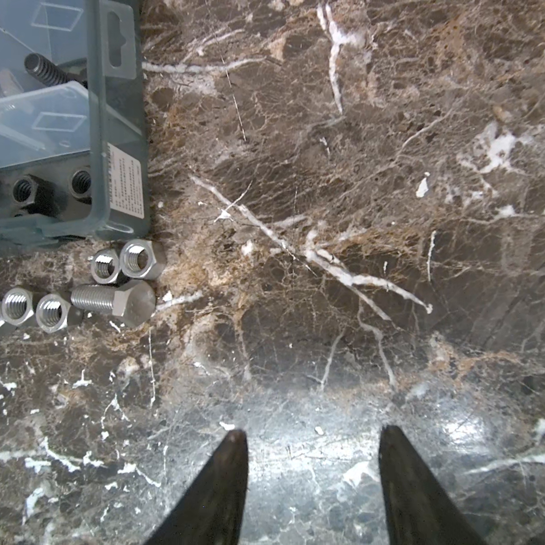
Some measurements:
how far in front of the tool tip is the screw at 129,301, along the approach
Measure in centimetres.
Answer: 9.4 cm
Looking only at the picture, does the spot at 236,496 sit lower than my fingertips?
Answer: Yes
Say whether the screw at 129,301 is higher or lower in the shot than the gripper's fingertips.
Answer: Higher
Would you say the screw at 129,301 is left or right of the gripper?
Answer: Left
